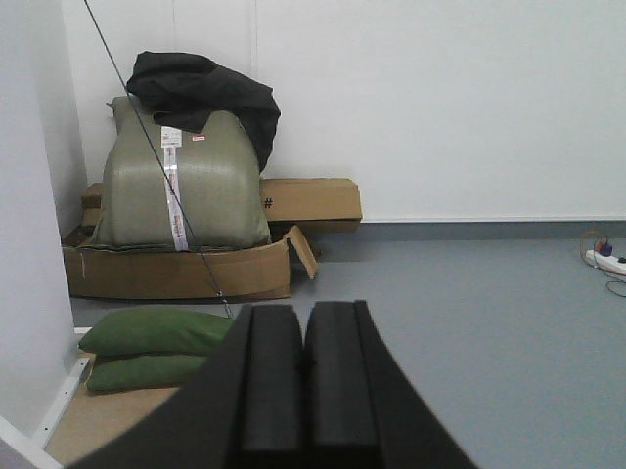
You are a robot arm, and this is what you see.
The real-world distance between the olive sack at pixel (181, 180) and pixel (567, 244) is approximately 2.0m.
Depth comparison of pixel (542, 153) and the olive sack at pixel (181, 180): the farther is pixel (542, 153).
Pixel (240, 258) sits 1.8m from the camera.
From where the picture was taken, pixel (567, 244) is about 2.5m away.
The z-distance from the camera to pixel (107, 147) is 2.2m.
